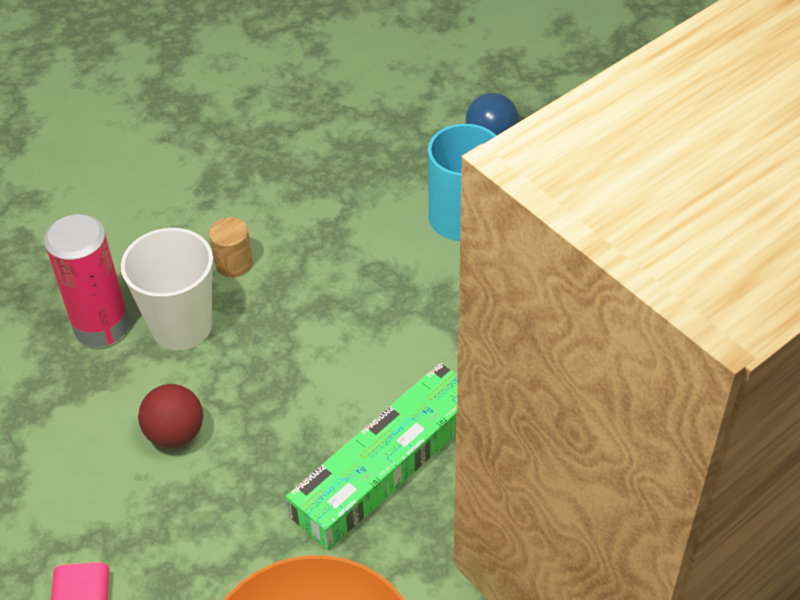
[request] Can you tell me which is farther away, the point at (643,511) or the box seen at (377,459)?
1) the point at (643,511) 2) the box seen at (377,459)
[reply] 2
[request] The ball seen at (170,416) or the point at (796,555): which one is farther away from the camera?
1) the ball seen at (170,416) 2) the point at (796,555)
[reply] 1
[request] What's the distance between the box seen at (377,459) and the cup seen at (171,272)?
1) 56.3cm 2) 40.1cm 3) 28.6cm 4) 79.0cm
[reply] 3
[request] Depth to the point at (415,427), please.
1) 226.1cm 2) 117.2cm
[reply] 2
